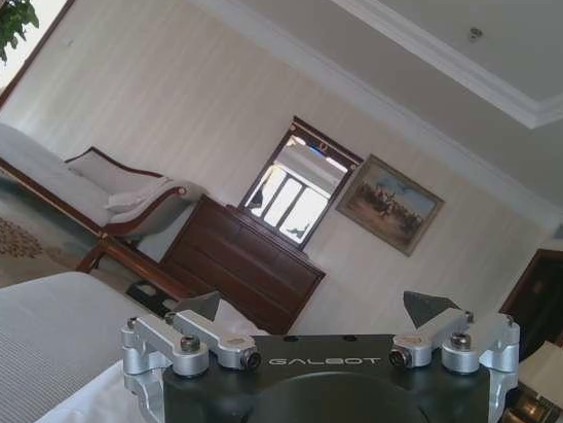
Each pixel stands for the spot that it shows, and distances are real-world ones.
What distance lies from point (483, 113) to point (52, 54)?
364.7cm

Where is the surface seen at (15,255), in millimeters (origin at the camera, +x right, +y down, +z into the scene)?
(-1536, 256, 2364)

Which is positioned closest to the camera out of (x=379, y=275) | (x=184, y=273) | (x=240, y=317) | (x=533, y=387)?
(x=240, y=317)

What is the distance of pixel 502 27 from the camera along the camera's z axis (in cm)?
216.0

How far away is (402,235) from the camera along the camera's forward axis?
11.744ft

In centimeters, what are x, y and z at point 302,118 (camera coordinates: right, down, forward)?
(18.8, -82.8, 362.0)

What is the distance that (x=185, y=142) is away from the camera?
362.4 centimetres

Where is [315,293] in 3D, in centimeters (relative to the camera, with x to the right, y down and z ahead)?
(30.4, 72.5, 358.3)

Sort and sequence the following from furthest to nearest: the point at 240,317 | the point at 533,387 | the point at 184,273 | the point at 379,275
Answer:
1. the point at 379,275
2. the point at 184,273
3. the point at 533,387
4. the point at 240,317

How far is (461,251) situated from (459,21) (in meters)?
2.01

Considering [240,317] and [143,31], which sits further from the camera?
[143,31]

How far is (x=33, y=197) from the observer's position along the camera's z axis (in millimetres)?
3410

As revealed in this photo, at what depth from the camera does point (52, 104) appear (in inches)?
142.67

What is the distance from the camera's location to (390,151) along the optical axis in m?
3.60

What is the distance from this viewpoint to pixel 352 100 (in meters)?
3.60

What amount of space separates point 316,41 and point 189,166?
5.036 ft

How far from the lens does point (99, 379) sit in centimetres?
77.0

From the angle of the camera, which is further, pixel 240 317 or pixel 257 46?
pixel 257 46

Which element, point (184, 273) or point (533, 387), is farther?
point (184, 273)

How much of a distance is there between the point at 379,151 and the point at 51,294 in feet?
9.55

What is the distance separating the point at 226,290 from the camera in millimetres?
3147

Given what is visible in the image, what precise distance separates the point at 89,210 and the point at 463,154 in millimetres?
3107

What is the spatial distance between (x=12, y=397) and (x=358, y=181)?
3071 mm
